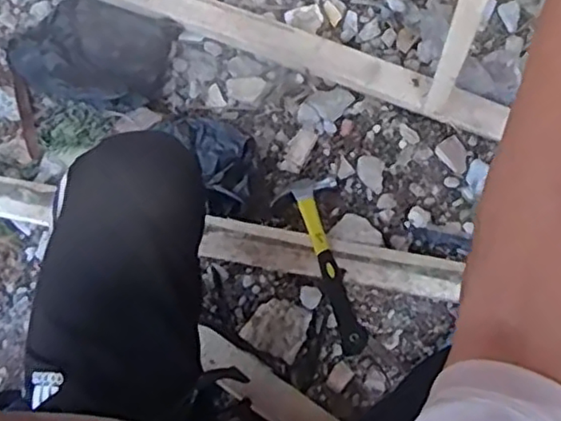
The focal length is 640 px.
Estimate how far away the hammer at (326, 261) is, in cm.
81.0
